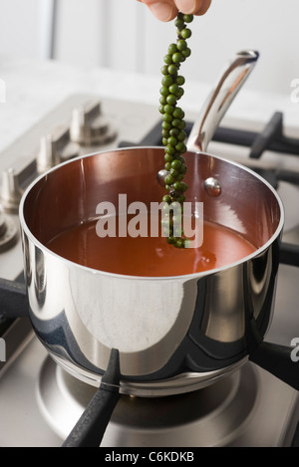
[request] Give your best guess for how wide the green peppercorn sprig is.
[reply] I'd put it at 1.4 cm.
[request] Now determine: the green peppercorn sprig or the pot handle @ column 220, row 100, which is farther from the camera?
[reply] Farther: the pot handle
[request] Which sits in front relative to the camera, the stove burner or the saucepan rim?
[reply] The saucepan rim is nearer.
